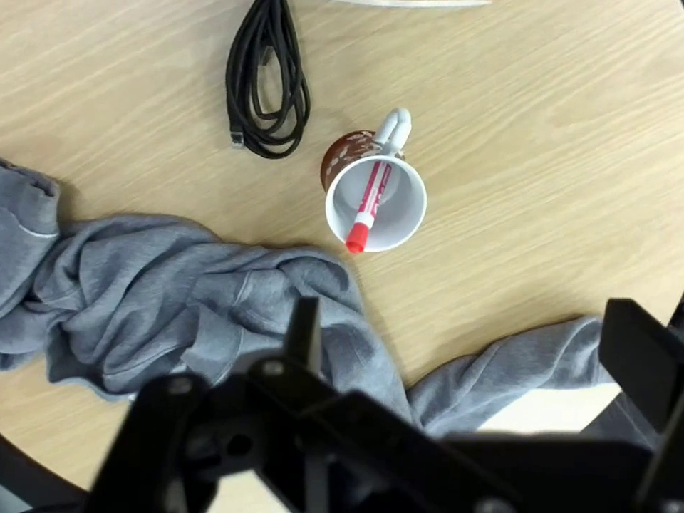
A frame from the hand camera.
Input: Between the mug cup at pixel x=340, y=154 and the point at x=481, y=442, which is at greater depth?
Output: mug cup at pixel x=340, y=154
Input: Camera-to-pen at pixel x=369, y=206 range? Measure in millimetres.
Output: 480
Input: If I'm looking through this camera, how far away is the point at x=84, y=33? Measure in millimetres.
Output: 468
